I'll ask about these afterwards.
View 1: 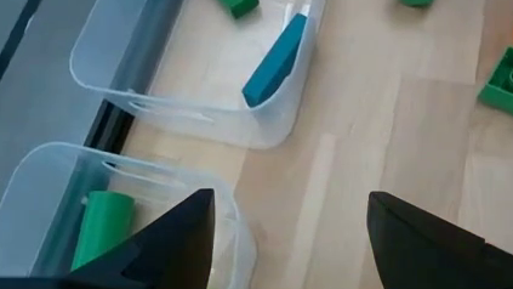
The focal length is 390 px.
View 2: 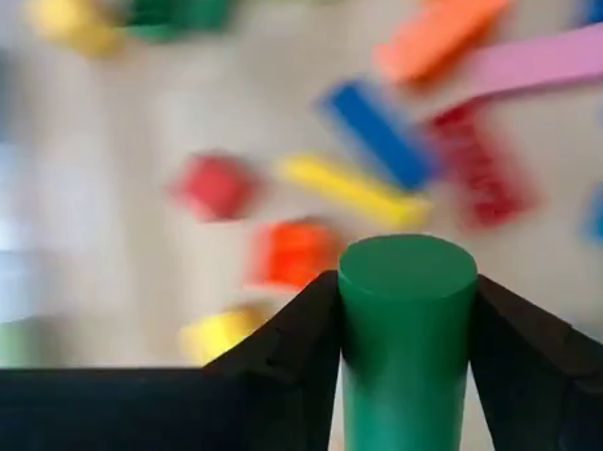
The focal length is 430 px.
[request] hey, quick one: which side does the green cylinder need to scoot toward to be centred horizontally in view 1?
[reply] Right.
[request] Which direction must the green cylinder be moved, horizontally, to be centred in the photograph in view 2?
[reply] Left.
